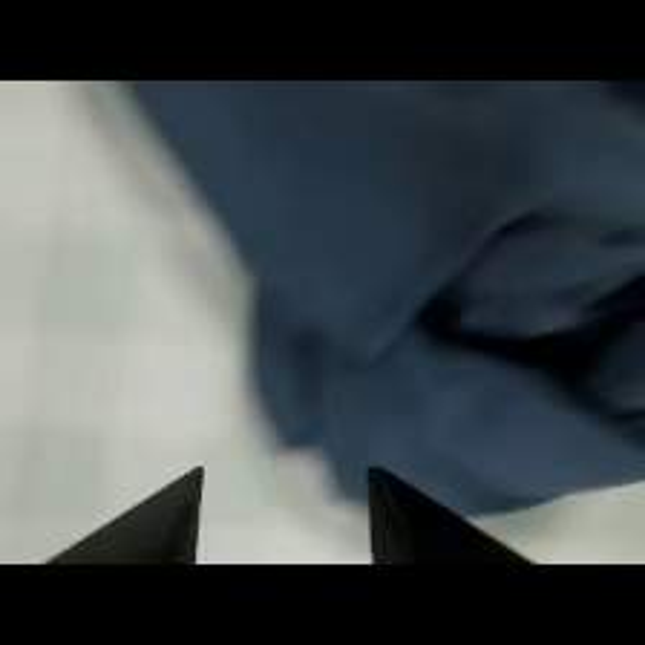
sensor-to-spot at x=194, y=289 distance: 30.2cm
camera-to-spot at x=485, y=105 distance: 29.1cm
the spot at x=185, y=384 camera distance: 31.1cm
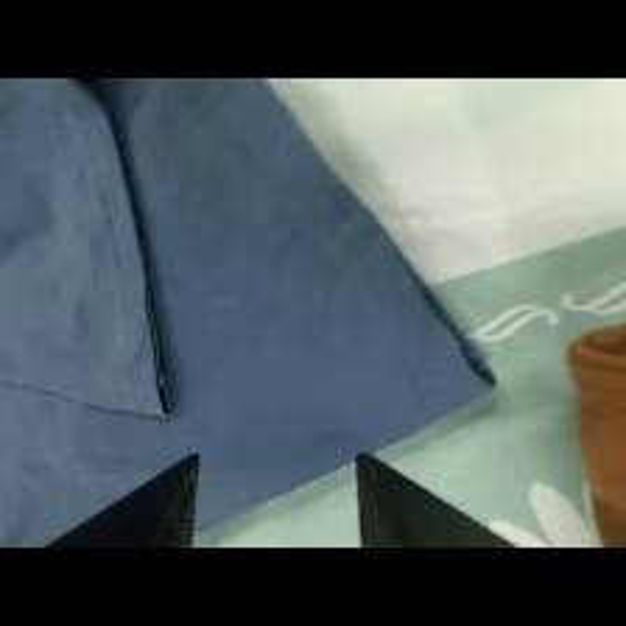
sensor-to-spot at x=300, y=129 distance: 22.8cm
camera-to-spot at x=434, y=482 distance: 24.8cm
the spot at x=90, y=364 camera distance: 33.5cm
